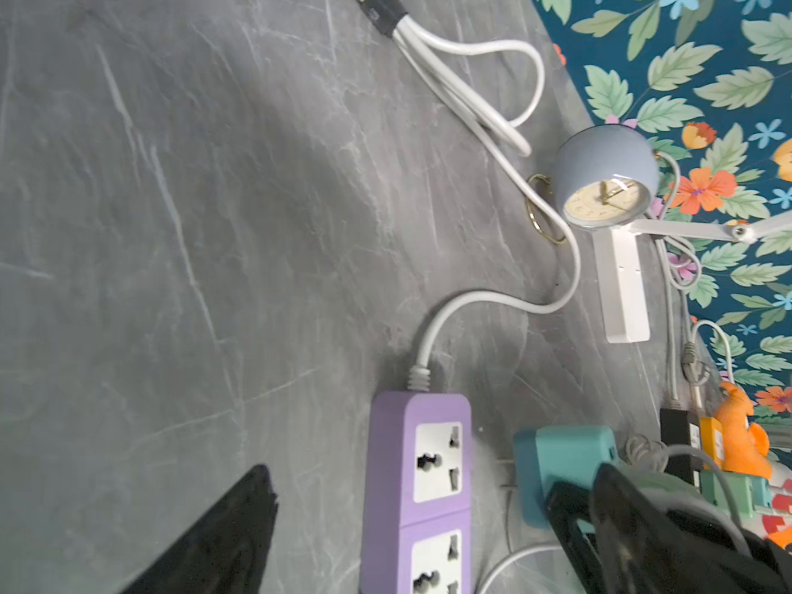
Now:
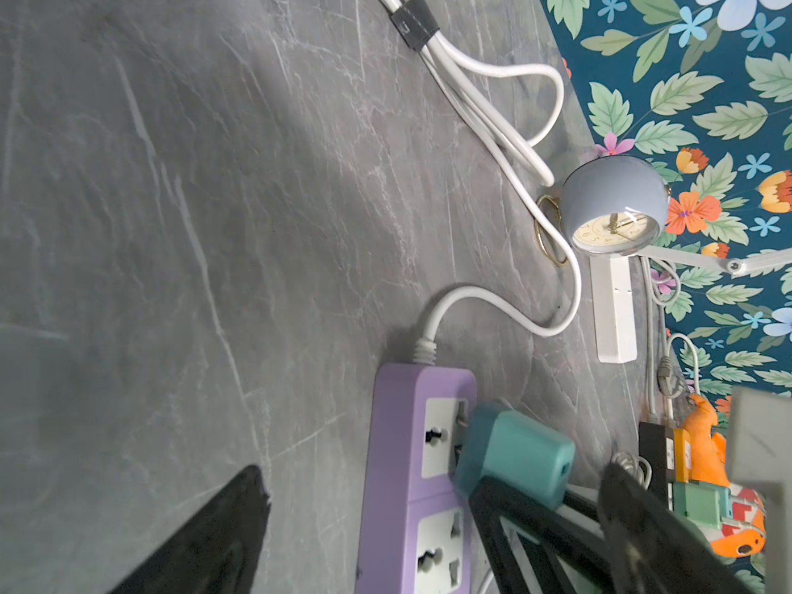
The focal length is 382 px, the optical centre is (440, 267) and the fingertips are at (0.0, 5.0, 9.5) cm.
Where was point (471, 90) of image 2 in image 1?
[443, 69]
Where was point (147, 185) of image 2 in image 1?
[125, 151]
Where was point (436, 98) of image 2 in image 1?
[412, 81]
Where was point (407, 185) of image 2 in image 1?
[382, 160]
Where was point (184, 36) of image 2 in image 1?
[159, 25]
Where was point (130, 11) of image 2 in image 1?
[109, 5]
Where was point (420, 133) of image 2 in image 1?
[396, 113]
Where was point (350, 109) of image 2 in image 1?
[321, 89]
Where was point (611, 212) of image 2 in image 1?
[599, 181]
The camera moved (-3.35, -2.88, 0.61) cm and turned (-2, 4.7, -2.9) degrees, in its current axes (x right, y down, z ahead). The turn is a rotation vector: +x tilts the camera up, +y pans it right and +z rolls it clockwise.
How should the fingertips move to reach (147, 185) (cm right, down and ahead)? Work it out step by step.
In image 1: (125, 151)
Lens distortion: small
Without the rotation = (125, 151) rotated by (2, -4.7, 2.9) degrees = (71, 109)
Disparity in x = 71 - 147 = -76 px
Pixels from centre = 71 - 440 = -369 px
Depth = (focal length * move right - pixels from centre * move ahead) / disparity = (382 * (-3.35) - (-369) * 0.61) / (-76) = (-1279.7 - (-225.09)) / (-76) = -1054.61 / (-76) = 13.9 cm
Right of the camera: about -10.7 cm
Down from the camera: about -2.8 cm
From the fingertips = (right, down, depth) - fingertips = (-10.7, -2.8, 13.9) - (0.0, 5.0, 9.5) = (-10.7, -7.8, 4.4) cm
Between the fingers? no
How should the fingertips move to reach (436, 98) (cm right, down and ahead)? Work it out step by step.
In image 1: (412, 81)
Lens distortion: small
Without the rotation = (412, 81) rotated by (2, -4.7, 2.9) degrees = (390, 61)
Disparity in x = 390 - 436 = -46 px
Pixels from centre = 390 - 440 = -50 px
Depth = (focal length * move right - pixels from centre * move ahead) / disparity = (382 * (-3.35) - (-50) * 0.61) / (-46) = (-1279.7 - (-30.5)) / (-46) = -1249.2 / (-46) = 27.2 cm
Right of the camera: about -0.3 cm
Down from the camera: about -11.3 cm
From the fingertips = (right, down, depth) - fingertips = (-0.3, -11.3, 27.2) - (0.0, 5.0, 9.5) = (-0.3, -16.3, 17.7) cm
Between the fingers? no
